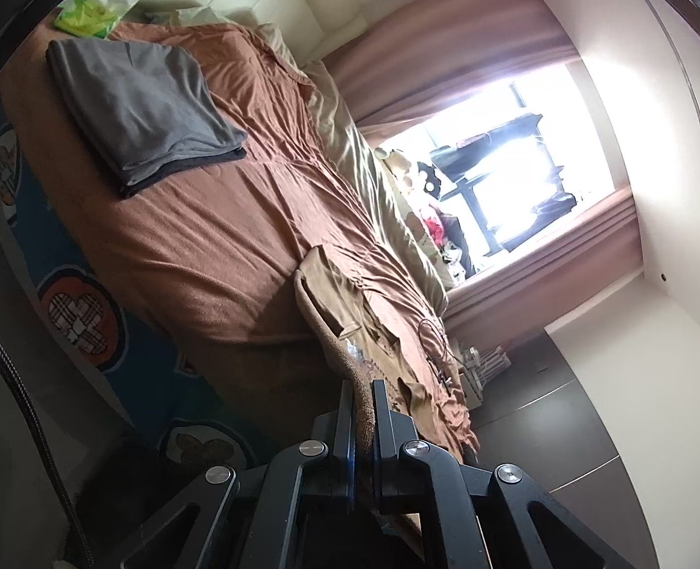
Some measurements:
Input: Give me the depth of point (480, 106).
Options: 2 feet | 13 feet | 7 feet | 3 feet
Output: 7 feet
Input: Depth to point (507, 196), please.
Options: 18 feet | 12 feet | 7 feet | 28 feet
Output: 7 feet
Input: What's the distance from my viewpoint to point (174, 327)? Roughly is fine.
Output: 1 foot
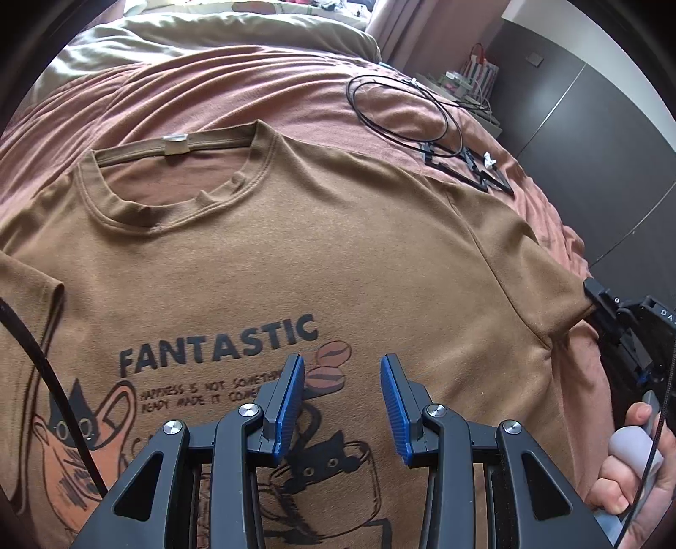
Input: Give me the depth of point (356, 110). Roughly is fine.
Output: 1 foot
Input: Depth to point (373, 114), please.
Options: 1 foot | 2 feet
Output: 1 foot
